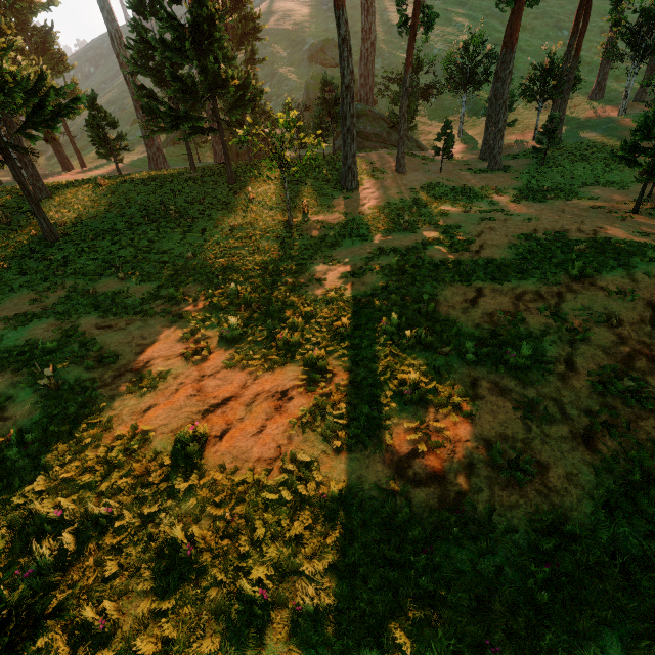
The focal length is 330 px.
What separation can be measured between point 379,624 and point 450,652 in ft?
2.64

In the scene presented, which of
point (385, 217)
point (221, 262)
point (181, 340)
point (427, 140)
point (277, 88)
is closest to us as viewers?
point (181, 340)

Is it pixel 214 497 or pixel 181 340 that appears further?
pixel 181 340

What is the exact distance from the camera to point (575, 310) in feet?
28.8

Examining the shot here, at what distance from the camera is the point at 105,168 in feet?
124

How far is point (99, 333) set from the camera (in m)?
10.5

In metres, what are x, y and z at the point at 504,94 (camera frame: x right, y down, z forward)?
(12.95, -17.07, 24.02)

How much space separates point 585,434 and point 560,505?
5.74ft

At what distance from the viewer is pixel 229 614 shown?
414 cm

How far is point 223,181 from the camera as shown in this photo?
73.5 feet

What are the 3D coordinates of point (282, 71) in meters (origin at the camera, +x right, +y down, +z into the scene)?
(-7.05, -40.58, 51.84)

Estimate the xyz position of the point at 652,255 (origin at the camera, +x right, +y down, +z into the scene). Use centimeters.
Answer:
(1070, -238, 1079)

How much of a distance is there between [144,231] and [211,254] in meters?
4.61

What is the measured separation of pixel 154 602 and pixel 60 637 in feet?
3.59

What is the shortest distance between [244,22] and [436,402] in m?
42.0

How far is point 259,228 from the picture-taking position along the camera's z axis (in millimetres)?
17875

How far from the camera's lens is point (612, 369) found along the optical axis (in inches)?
286

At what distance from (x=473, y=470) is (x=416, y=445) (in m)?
1.00

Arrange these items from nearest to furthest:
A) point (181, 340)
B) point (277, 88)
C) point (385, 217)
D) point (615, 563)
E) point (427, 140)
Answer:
point (615, 563) → point (181, 340) → point (385, 217) → point (427, 140) → point (277, 88)

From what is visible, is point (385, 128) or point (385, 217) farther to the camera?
point (385, 128)

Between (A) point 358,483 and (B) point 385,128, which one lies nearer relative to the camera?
(A) point 358,483

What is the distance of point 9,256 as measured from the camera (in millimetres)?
16266

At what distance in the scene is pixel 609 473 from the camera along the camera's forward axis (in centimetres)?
546
